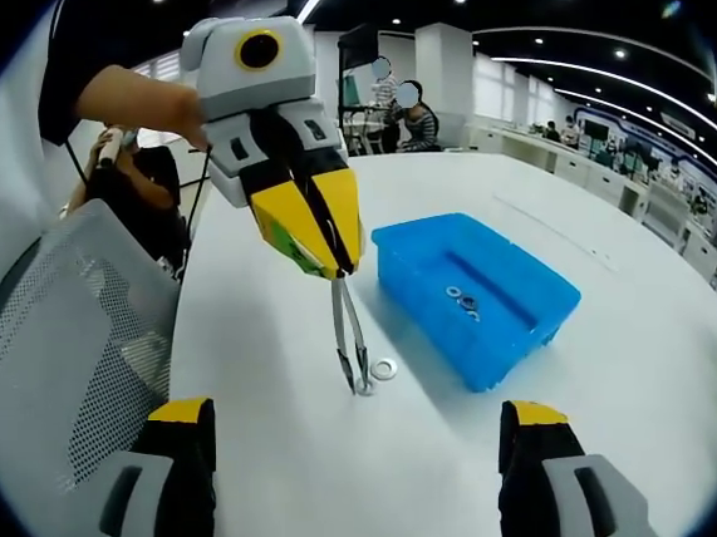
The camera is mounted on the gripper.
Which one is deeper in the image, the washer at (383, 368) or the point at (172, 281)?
the point at (172, 281)
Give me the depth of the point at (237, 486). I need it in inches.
4.1 inches
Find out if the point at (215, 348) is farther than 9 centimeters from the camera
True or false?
true
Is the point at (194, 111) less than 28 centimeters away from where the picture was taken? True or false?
true
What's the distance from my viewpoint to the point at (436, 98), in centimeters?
337.9 centimeters
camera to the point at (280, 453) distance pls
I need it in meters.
0.127 meters
